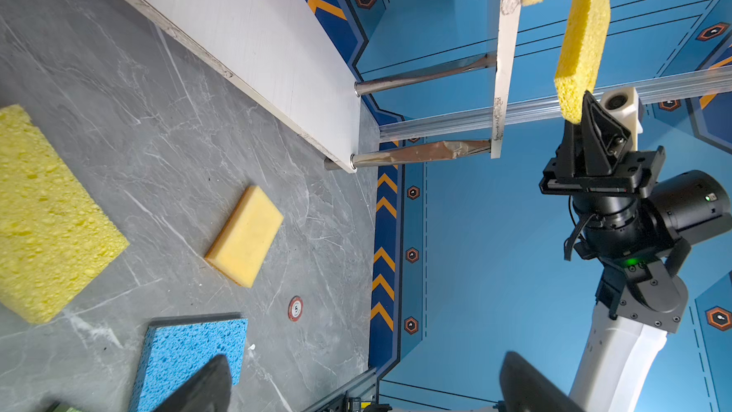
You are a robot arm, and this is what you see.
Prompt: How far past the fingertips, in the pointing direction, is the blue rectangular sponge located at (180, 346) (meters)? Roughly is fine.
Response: about 0.14 m

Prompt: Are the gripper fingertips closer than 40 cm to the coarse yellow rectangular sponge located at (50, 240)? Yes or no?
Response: yes

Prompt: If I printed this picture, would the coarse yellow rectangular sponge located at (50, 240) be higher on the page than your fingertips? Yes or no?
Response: yes

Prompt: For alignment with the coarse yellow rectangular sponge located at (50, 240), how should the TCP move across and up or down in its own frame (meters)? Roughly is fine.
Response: 0.23 m left, 0.02 m down

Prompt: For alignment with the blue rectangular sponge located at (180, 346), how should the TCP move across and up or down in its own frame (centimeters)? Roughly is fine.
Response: 19 cm left, 16 cm down

